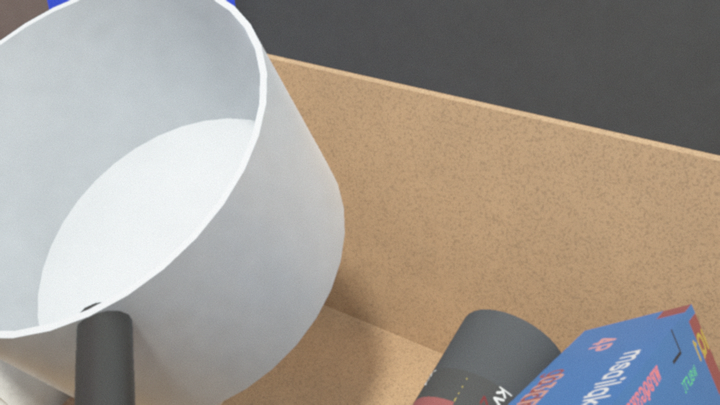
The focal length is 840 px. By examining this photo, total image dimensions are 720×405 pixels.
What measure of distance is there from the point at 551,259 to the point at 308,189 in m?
0.223

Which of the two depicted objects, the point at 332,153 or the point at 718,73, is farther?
the point at 718,73

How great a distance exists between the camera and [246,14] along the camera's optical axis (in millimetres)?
1039

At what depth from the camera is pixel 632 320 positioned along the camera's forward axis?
420 mm

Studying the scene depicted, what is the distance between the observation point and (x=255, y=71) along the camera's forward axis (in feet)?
1.485

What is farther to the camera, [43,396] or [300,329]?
[43,396]

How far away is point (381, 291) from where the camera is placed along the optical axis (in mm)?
675

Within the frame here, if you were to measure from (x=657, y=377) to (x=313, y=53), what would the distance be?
743 mm

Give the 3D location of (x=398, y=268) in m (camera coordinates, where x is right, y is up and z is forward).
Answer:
(0.030, -0.052, 0.653)

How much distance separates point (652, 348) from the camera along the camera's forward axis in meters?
0.358

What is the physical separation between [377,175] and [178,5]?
0.751 ft

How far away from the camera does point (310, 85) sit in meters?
0.625

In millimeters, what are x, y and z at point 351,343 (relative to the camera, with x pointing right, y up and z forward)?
(-7, -114, 679)

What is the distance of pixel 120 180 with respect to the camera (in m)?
0.525

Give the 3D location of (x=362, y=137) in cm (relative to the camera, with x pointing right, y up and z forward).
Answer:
(0.1, 4.8, 61.6)

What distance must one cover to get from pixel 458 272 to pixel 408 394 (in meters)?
0.098

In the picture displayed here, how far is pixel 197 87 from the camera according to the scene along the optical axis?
0.502 meters

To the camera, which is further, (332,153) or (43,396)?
(332,153)

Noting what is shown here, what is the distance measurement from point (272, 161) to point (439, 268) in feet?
0.933

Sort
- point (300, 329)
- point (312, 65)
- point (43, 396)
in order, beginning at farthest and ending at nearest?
point (312, 65), point (43, 396), point (300, 329)

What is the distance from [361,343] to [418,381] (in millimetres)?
64

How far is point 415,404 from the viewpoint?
418 mm

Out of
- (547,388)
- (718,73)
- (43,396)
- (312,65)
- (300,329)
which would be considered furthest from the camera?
(718,73)
